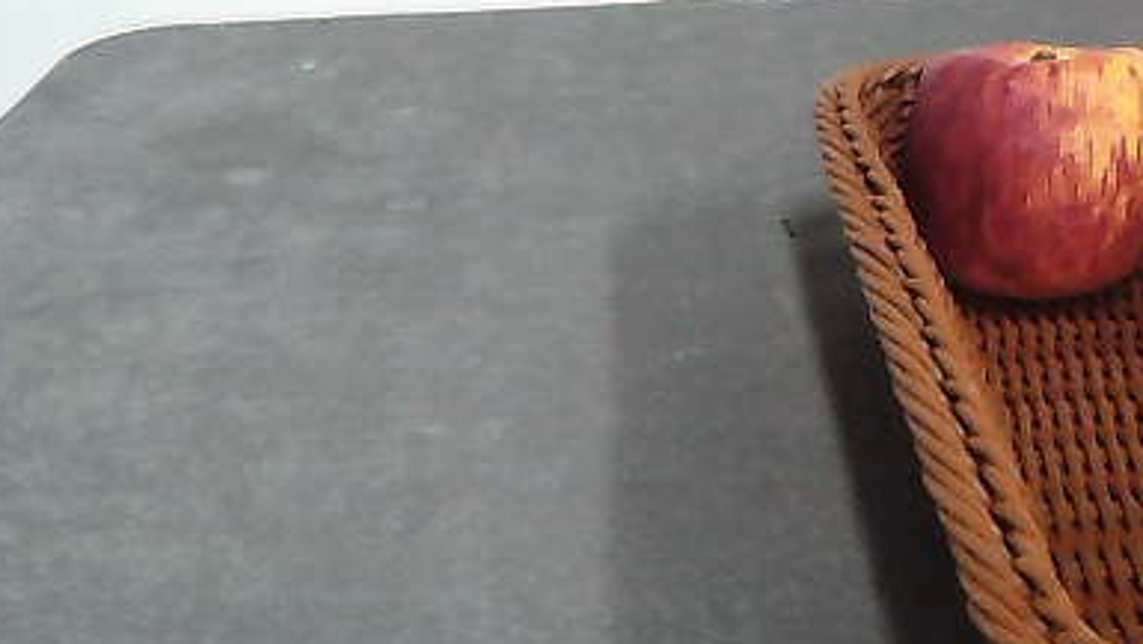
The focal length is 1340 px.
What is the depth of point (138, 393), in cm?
40.8
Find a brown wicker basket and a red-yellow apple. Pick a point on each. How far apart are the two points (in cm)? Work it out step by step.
Brown wicker basket: pixel (1091, 431), depth ≈ 33.5 cm
Red-yellow apple: pixel (1037, 185), depth ≈ 35.5 cm
Difference across the image ≈ 6.5 cm
Depth difference = 35.5 - 33.5 = 2.0 cm
Total distance = sqrt(difference across the image^2 + depth difference^2) = sqrt(6.5^2 + 2.0^2) = 6.8 cm
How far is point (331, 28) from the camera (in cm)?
72.0
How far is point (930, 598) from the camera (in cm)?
30.4
